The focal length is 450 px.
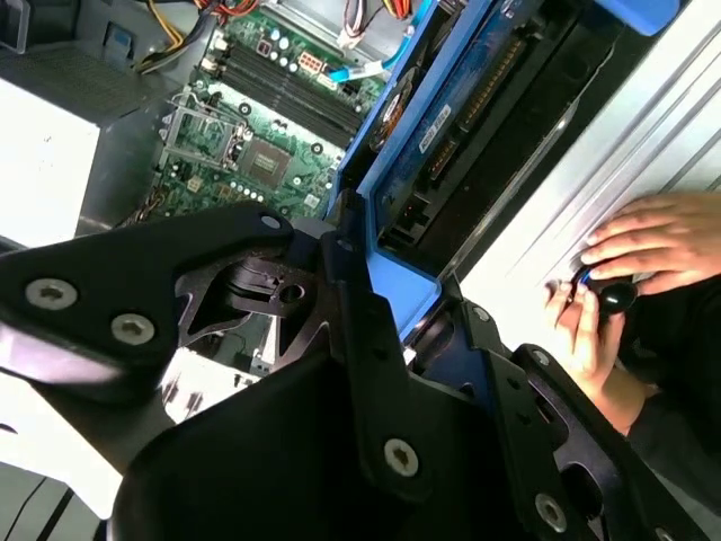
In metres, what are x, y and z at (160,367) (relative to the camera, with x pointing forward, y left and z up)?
(0.066, 0.029, -0.015)

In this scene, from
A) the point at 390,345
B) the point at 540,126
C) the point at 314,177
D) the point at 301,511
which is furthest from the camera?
the point at 314,177

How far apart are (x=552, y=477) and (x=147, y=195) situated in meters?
0.465

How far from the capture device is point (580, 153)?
44.5 centimetres

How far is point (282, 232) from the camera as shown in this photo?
10.8cm

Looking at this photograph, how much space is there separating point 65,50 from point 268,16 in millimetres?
163

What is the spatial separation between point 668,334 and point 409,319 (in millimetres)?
889

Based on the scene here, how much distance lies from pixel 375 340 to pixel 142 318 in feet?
0.135

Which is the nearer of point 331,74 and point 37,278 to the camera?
point 37,278

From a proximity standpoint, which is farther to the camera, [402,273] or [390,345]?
[402,273]

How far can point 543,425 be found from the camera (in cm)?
8.8

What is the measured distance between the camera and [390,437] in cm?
6.8

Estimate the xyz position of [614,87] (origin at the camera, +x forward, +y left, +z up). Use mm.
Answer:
(249, -144, 102)

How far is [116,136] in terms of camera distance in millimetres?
314

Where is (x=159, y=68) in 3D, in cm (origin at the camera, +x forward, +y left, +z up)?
(40.5, 18.3, 18.4)

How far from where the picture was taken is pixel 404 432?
0.230 feet

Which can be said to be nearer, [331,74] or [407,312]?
[407,312]

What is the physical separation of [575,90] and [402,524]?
11.1cm

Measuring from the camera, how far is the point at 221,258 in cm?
9.2

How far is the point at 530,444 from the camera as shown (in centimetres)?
8.1

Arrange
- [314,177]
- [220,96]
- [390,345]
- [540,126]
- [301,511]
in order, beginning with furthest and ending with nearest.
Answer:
[314,177] > [220,96] > [540,126] > [390,345] > [301,511]

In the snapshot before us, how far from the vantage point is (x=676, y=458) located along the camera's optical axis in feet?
1.994

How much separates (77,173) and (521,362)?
307mm
